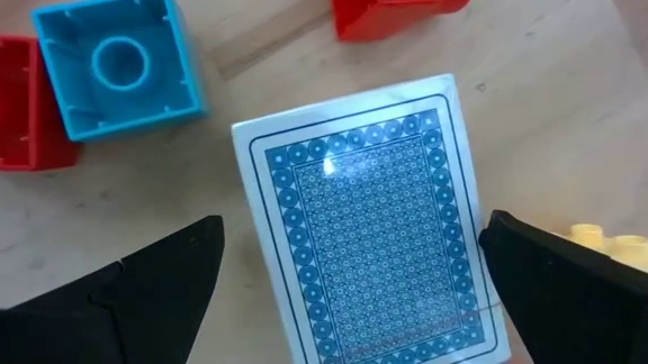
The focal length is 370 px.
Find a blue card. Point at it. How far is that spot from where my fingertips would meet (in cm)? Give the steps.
Where the fingertips would meet: at (353, 228), depth ≈ 11.0 cm
Blue card: at (354, 162), depth ≈ 10.1 cm
Ahead = object depth - fingertip depth = 10.1 - 11.0 = -0.9 cm
Right of the fingertips ≈ 0.0 cm
Down from the fingertips ≈ -2.0 cm
Total distance = sqrt(ahead^2 + right^2 + down^2) = sqrt((-0.9)^2 + 0.0^2 + (-2.0)^2) = 2.2 cm
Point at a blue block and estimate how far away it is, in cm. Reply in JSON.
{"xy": [119, 58], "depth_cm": 9.1}
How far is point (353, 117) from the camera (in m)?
0.100
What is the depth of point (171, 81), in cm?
9.1
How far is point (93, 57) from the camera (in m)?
0.087
